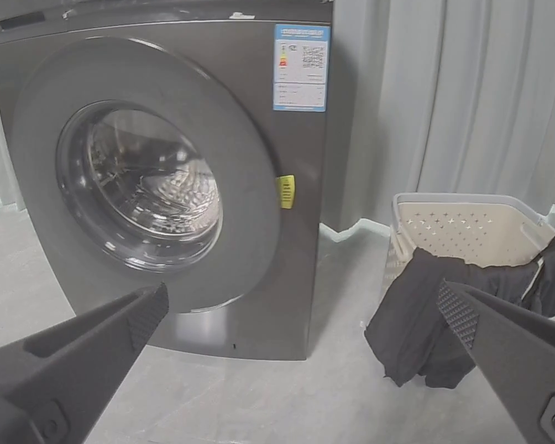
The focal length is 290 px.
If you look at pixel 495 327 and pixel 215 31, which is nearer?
pixel 495 327

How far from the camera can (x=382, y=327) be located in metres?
0.606

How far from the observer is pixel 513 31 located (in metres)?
0.661

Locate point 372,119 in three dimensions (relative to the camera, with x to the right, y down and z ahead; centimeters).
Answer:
(32.6, -34.0, 90.7)

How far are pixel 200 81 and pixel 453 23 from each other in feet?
3.047

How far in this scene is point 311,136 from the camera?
373 millimetres

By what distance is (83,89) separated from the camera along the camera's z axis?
331 millimetres

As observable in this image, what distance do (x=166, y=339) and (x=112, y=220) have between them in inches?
12.49

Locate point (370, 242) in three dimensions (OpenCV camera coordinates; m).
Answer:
(0.352, 0.087, 1.087)

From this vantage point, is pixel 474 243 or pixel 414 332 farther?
pixel 474 243

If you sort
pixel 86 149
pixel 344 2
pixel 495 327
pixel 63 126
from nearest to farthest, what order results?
pixel 495 327, pixel 63 126, pixel 86 149, pixel 344 2

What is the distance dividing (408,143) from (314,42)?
74.5 cm

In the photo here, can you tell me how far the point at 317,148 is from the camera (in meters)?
0.382

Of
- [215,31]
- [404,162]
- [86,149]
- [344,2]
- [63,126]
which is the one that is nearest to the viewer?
[215,31]

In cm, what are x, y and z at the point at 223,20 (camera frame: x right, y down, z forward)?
(-7.1, -23.9, 28.9)

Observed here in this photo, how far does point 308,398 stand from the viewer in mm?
629

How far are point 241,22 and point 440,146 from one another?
92.5 cm

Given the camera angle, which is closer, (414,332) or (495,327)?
(495,327)

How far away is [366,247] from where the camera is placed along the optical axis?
1067 mm

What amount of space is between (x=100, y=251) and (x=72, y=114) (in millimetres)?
266

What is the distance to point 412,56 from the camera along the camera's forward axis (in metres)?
0.760

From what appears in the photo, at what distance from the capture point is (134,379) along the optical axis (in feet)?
2.114

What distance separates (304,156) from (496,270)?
0.440 metres
